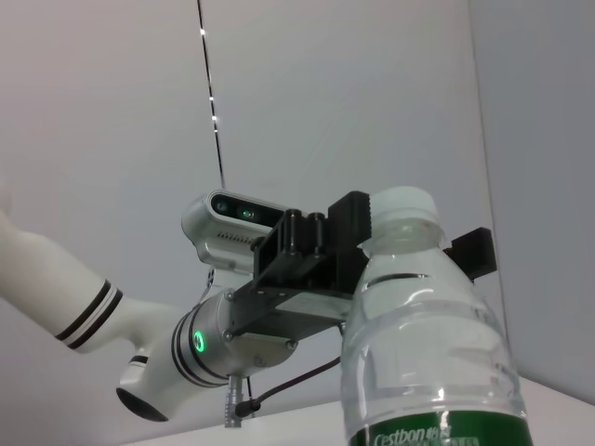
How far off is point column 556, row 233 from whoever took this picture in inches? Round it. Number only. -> 28
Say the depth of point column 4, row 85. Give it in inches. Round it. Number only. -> 28
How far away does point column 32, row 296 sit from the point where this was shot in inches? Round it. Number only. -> 17
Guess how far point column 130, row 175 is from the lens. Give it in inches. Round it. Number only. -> 29
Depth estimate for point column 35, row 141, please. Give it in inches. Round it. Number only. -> 28
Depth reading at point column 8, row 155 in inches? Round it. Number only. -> 28
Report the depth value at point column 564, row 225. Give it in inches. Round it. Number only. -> 28
